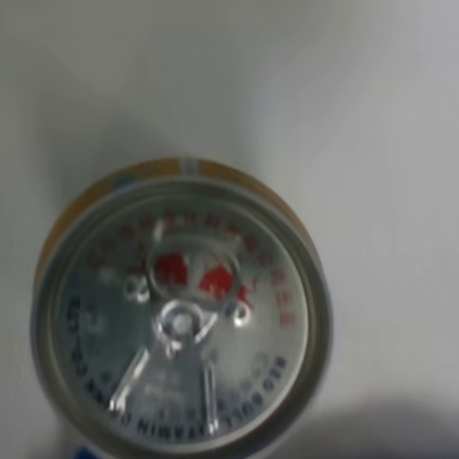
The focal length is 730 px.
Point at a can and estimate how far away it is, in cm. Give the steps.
Pixel: (182, 328)
Endpoints: (31, 319), (331, 319)
Span in pixels = 331 − 31 = 300 px
Actual span ≈ 5.8 cm
Distance = focal length × actual span / span in pixels = 730 × 5.8 / 300 = 14.1 cm
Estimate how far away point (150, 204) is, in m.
0.14
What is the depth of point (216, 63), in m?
0.23
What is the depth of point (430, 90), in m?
0.23
